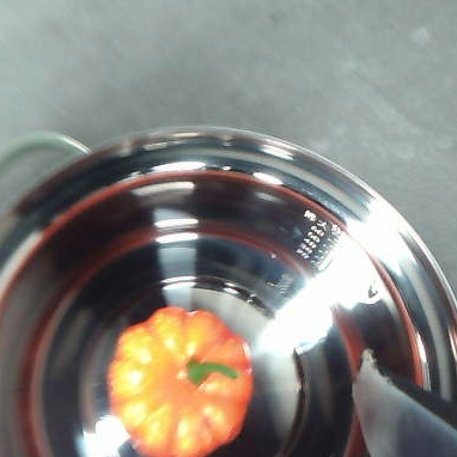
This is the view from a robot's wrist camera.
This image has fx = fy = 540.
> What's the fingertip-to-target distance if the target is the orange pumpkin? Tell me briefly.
Distance from the fingertips to the orange pumpkin: 5 inches.
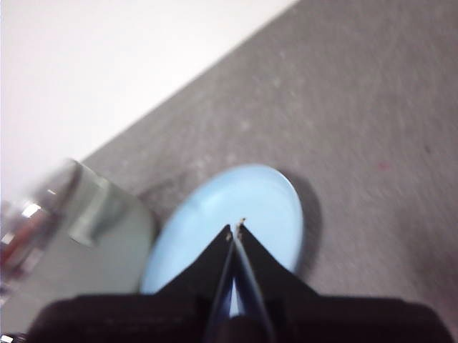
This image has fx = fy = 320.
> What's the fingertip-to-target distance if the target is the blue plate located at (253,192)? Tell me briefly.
Distance from the fingertips to the blue plate: 9 inches.
